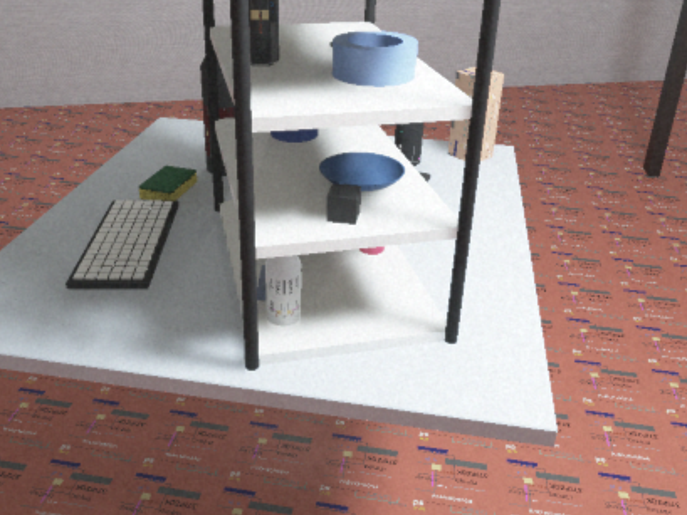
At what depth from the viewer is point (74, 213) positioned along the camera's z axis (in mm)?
1348

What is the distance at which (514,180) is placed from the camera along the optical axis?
1547mm

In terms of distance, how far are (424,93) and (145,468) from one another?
3.910 ft

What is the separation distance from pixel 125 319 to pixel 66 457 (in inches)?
31.88

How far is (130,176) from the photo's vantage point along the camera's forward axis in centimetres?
150.3

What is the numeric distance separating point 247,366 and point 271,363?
0.034 meters

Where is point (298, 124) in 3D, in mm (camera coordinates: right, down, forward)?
(-53, -155, 814)

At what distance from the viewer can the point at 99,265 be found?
115.8 cm

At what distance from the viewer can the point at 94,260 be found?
116.9 cm

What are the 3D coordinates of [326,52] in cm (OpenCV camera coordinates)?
(-2.6, -31.4, 106.2)

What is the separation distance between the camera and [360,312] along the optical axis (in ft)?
3.489

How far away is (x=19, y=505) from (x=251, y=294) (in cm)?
102.0

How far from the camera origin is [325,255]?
1.205 m

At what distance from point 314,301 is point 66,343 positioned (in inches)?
14.37

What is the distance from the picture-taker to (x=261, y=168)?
43.12 inches

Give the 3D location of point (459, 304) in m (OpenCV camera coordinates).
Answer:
(0.163, 0.066, 1.000)

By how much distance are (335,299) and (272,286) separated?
130 mm

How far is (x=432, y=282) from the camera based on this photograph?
1176 mm
